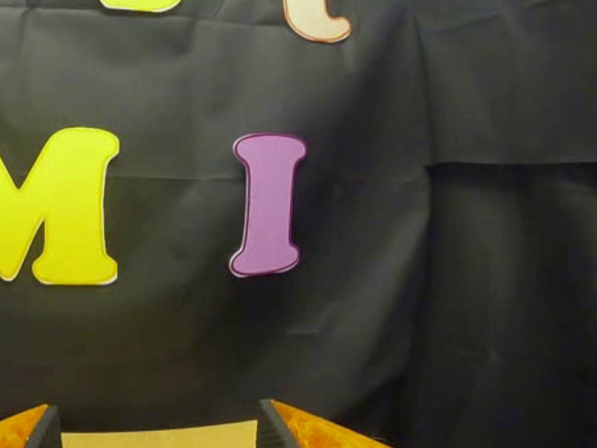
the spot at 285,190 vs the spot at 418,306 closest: spot at 285,190
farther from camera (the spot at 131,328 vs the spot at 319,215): spot at 319,215
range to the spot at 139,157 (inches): 28.1
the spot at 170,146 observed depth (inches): 29.2
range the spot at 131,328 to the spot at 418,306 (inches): 25.8
